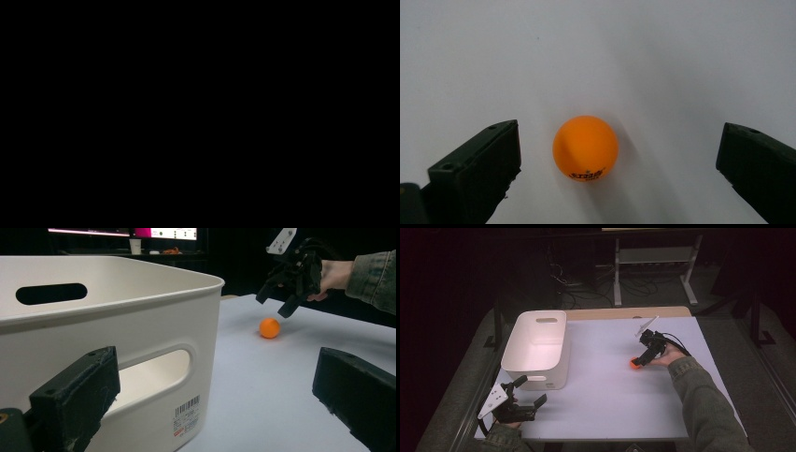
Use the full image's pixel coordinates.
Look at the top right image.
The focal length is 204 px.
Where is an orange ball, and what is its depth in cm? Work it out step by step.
Location: (586, 148)
Edges: (552, 148), (618, 148)
Span in pixels = 618 - 552 = 66 px
True span ~ 3.8 cm
Depth = focal length * true span / span in pixels = 204 * 3.8 / 66 = 11.7 cm
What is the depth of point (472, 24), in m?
0.175
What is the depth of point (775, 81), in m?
0.157
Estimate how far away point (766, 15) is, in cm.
17.4
